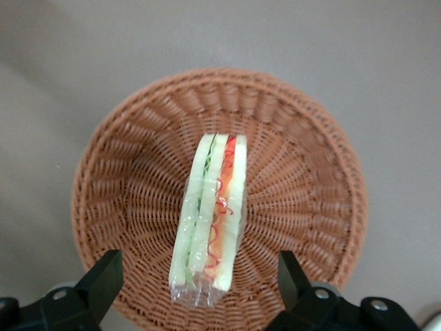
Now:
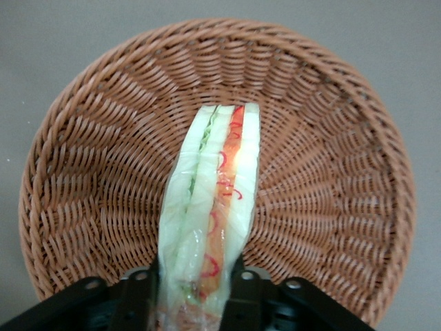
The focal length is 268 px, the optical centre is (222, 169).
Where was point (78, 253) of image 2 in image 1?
[111, 238]
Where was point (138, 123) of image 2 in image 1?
[156, 141]
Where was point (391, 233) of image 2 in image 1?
[347, 231]
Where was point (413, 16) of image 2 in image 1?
[383, 52]
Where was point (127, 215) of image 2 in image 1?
[147, 210]
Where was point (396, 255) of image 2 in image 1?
[350, 248]
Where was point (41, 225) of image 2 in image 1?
[87, 218]
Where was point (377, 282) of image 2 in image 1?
[336, 267]
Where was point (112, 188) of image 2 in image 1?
[136, 190]
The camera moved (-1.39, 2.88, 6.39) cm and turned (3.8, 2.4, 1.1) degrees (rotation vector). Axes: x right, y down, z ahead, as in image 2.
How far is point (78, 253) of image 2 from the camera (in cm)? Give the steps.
Match in image 1: (111, 238)
Lens distortion: small
Corrected for the turn = (111, 238) rotated by (-3.8, -2.4, -1.1) degrees = (97, 261)
Disparity in x = 97 − 78 = 19 px
Pixels from centre = 97 − 222 = -125 px
Depth = (focal length × move right − pixels from centre × move ahead) ÷ disparity = (268 × (-1.39) − (-125) × 6.39) ÷ 19 = (-372.52 − (-798.75)) ÷ 19 = 426.23 ÷ 19 = 22.4 cm
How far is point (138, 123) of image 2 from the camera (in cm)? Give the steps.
Match in image 1: (156, 141)
Lens distortion: small
Corrected for the turn = (156, 141) rotated by (-3.8, -2.4, -1.1) degrees = (144, 160)
Disparity in y = 160 − 123 = 37 px
Pixels from centre = 160 − 169 = -9 px
Depth = (focal length × move down − pixels from centre × move ahead) ÷ disparity = (268 × 2.88 − (-9) × 6.39) ÷ 37 = (771.84 − (-57.51)) ÷ 37 = 829.35 ÷ 37 = 22.4 cm
